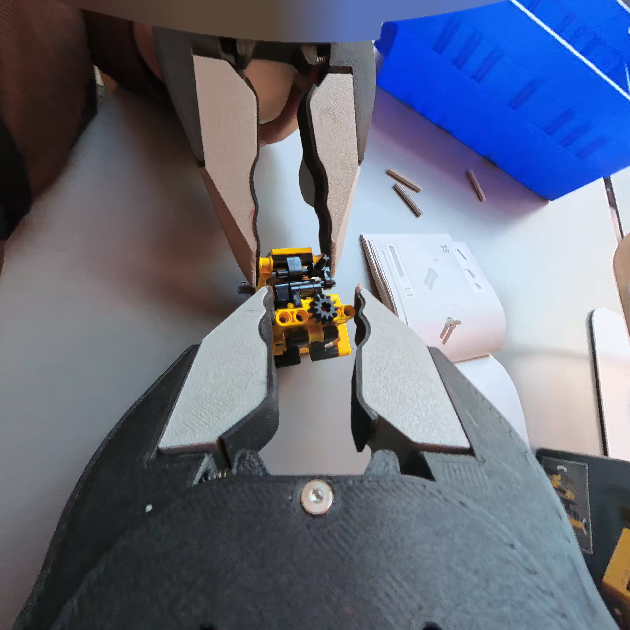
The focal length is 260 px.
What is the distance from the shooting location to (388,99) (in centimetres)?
29.0

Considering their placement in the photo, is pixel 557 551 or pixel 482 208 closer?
pixel 557 551

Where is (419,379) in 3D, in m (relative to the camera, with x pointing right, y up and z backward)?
(0.032, -0.020, -0.080)

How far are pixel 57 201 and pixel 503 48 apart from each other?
0.362 metres

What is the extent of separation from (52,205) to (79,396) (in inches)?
4.54

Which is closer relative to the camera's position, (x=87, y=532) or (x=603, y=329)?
(x=87, y=532)

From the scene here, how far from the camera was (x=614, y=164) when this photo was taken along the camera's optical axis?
27.0 cm

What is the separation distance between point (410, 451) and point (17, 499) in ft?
0.577

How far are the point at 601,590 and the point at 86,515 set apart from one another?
0.266 m

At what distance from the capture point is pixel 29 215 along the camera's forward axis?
6.03 inches

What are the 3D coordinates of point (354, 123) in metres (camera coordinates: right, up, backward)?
(0.021, 0.099, -0.137)

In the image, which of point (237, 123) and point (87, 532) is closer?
point (87, 532)

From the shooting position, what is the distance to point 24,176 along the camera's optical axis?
13.8 centimetres

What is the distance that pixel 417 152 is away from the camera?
0.920 ft

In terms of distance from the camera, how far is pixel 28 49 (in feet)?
0.424

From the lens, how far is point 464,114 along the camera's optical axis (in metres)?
0.282

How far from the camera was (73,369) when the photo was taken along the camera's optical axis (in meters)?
0.140

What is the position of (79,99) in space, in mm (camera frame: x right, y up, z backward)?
(-150, 138, -169)

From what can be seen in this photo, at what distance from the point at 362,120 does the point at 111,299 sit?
0.171m

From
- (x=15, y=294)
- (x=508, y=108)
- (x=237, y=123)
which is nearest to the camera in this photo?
(x=237, y=123)

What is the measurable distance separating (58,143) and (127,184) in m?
0.038

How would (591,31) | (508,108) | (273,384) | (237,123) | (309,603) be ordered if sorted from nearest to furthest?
1. (309,603)
2. (273,384)
3. (237,123)
4. (508,108)
5. (591,31)

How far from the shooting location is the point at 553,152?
28.2 centimetres
